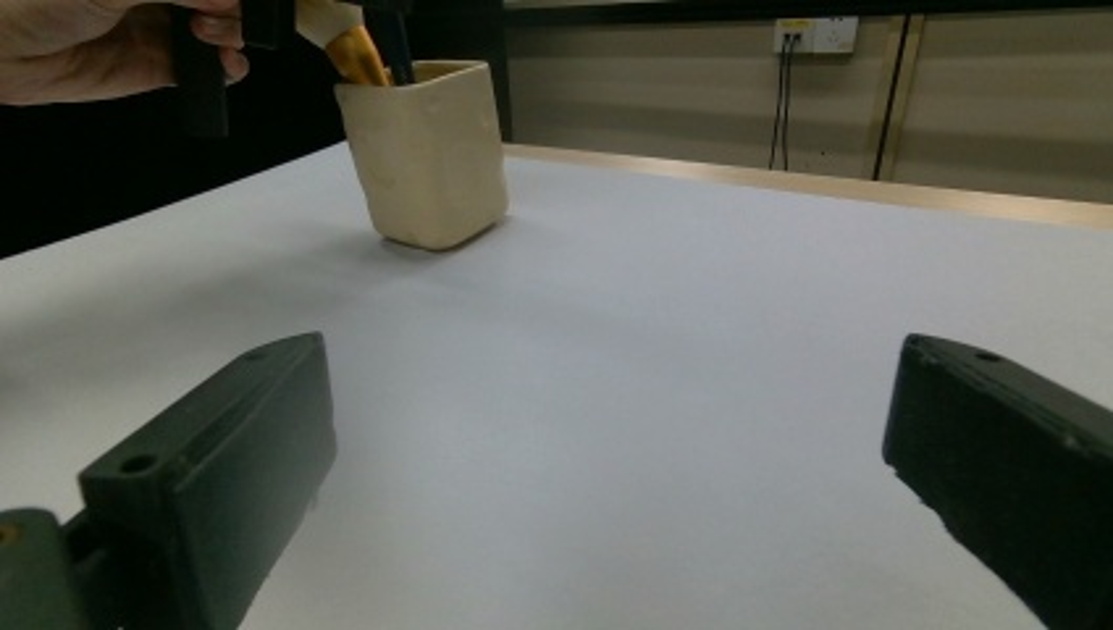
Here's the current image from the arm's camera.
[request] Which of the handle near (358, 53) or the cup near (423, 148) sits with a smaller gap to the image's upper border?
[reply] the handle
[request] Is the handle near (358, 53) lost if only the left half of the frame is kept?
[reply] no
